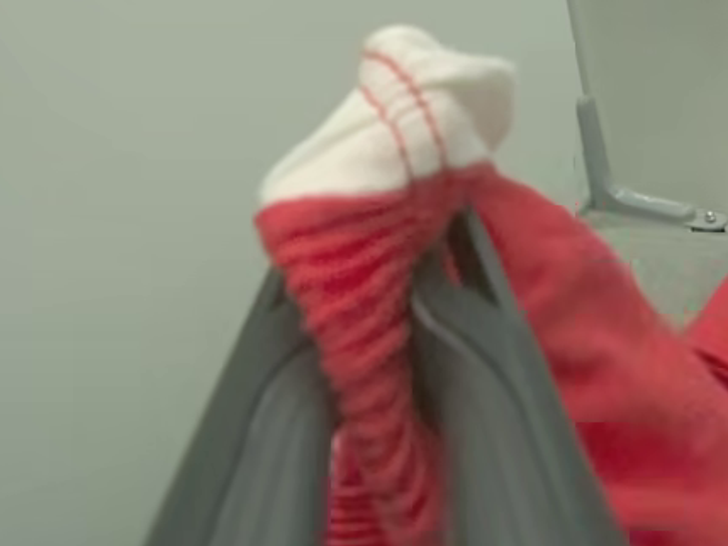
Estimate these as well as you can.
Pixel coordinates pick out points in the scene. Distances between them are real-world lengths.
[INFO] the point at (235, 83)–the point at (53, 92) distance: 17.7cm.
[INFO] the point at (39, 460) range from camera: 68.3cm.
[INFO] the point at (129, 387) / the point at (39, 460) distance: 9.1cm.
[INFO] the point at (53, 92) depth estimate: 62.1cm.
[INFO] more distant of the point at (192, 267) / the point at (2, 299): The point at (192, 267).
